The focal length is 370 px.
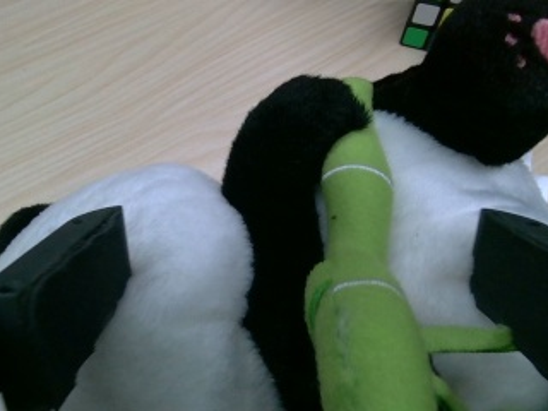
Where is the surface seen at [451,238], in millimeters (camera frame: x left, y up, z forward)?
(-43, -8, 90)

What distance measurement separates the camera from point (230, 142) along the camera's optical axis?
0.241 meters

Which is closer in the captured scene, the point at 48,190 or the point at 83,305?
the point at 83,305

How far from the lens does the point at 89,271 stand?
7.2cm

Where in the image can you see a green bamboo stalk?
[363,257]

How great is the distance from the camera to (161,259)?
0.320 ft

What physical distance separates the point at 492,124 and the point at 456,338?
60 millimetres

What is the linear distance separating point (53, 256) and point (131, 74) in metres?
0.239

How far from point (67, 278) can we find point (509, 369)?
0.314 feet

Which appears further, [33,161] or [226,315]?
[33,161]

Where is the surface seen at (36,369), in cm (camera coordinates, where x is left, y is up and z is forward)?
(3.8, -2.6, 5.8)

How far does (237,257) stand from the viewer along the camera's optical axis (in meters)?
0.107

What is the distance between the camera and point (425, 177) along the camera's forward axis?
0.110 m

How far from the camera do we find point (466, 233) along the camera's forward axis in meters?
0.090

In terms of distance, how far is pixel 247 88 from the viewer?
263mm

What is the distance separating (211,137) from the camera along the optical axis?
24.3 cm

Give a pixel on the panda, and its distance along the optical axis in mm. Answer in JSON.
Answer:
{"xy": [187, 283], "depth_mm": 98}

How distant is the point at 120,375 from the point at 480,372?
0.286 ft

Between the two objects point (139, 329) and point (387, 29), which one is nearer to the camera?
point (139, 329)
